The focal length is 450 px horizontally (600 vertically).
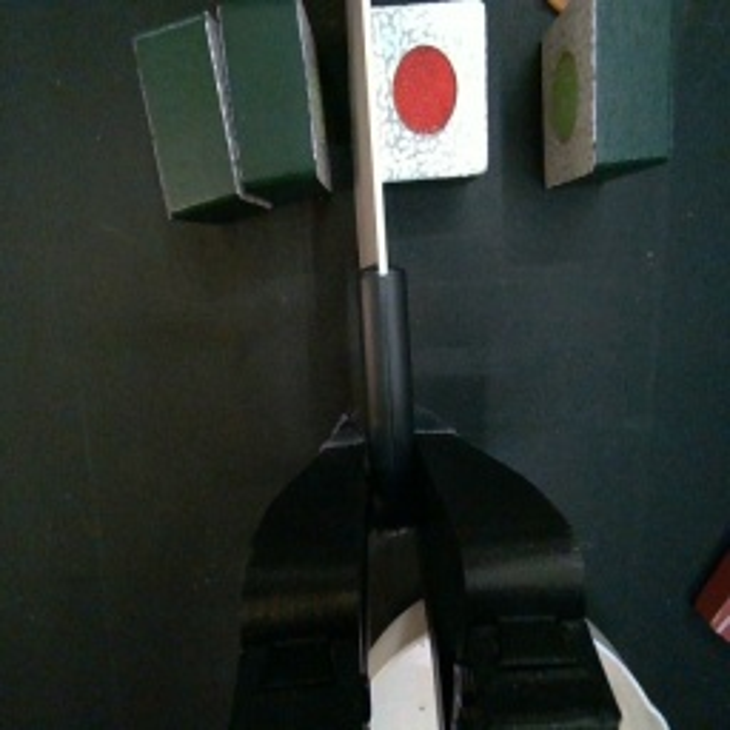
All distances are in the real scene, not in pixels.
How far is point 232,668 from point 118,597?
0.046m

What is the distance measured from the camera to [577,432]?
14.7 cm

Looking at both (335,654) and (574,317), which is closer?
(335,654)

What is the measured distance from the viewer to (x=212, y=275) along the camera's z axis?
14.4cm

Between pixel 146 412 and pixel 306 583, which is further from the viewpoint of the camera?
pixel 146 412

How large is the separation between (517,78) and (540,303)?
0.167ft

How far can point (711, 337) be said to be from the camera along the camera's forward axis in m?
0.141

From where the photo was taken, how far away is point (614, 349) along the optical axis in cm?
14.3

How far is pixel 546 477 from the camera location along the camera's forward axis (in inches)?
5.87

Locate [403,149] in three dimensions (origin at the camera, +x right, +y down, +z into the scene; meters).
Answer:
(0.009, -0.041, 0.109)

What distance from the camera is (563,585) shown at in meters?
0.072

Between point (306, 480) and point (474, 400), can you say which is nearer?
point (306, 480)

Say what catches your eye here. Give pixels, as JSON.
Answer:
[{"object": "black-handled pale stick", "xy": [374, 172]}]

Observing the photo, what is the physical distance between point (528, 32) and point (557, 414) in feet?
0.288

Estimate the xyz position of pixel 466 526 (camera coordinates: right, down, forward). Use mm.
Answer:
(18, 20, 79)

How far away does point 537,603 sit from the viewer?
0.072 metres

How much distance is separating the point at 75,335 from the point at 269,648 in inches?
4.72

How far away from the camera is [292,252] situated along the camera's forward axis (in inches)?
5.60
